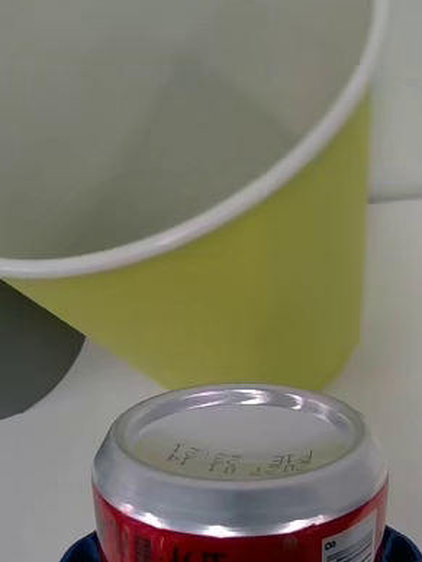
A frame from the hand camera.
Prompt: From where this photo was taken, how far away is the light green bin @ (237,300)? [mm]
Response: 214 mm.

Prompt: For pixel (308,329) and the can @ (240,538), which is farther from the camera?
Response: Pixel (308,329).

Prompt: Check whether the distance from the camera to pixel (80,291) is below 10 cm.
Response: No.

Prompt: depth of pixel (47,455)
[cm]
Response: 40.4 cm.

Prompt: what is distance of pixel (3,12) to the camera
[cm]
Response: 30.1 cm.

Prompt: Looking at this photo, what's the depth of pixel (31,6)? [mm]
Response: 304 mm.

